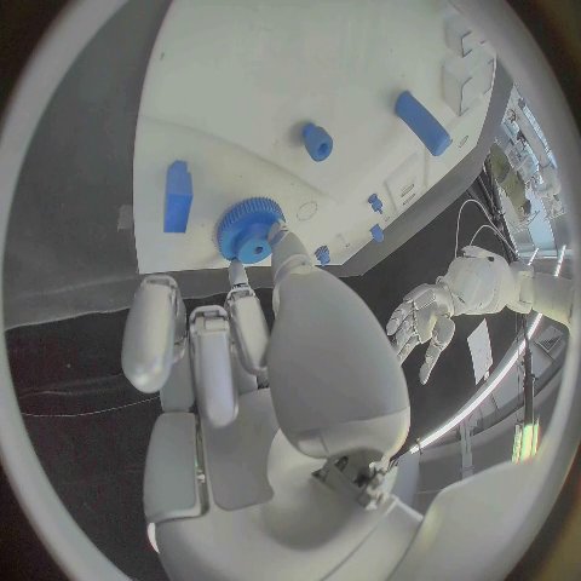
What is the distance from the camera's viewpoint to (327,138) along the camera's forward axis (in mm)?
65

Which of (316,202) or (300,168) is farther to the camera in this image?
(316,202)

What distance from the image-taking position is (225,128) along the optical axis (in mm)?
55

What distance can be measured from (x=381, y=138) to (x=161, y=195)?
0.151 meters

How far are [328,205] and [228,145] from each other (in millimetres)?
117

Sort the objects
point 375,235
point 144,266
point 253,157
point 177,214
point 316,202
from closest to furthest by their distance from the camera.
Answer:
point 177,214 → point 253,157 → point 144,266 → point 316,202 → point 375,235

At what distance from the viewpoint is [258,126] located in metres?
0.060

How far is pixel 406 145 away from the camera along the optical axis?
11.5cm

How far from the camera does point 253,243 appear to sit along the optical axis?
0.121 metres

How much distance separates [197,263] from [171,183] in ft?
0.306

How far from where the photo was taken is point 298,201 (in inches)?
5.36

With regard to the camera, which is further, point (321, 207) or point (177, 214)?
point (321, 207)

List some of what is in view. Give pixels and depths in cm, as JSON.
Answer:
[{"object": "blue gear", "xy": [248, 229], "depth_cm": 11.5}]

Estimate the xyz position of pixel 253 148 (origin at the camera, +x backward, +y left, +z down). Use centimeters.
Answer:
(-6.9, 1.6, -5.7)

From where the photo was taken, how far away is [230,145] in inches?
2.85

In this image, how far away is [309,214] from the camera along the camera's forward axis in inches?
6.33

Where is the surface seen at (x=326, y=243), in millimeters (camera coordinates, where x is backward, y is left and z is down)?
(-242, -63, -56)

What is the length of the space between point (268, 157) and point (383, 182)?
0.158 metres
